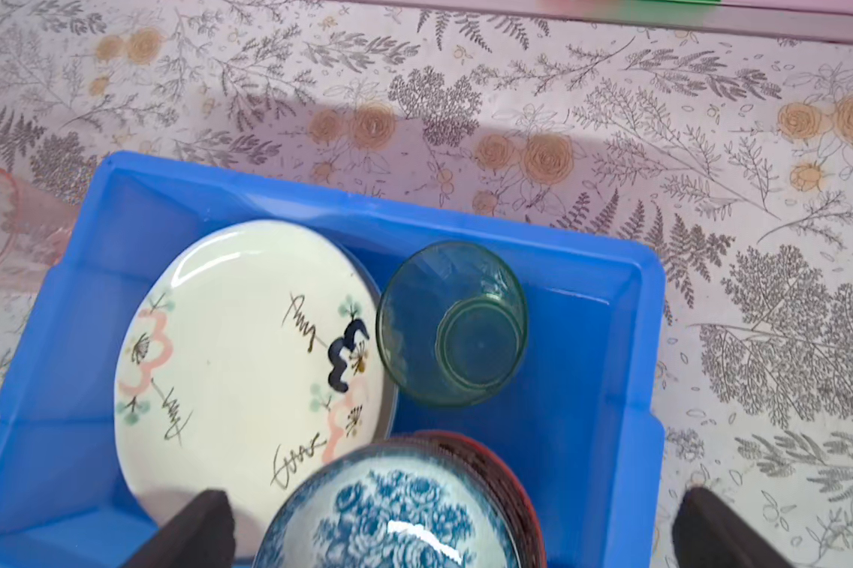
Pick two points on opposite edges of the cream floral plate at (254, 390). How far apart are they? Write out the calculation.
True span ≈ 20.5 cm
Edges: (127, 483), (365, 272)
Span in the image = √((365 - 127)² + (483 - 272)²) = 318 px
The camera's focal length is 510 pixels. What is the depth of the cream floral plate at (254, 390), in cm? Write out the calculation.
Depth = focal length × true span / span in the image = 510 × 20.5 / 318 = 32.9 cm
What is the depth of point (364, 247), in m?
0.384
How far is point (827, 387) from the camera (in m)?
0.311
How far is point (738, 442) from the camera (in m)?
0.313
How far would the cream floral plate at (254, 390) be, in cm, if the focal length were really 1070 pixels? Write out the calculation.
Depth = focal length × true span / span in the image = 1070 × 20.5 / 318 = 69.0 cm
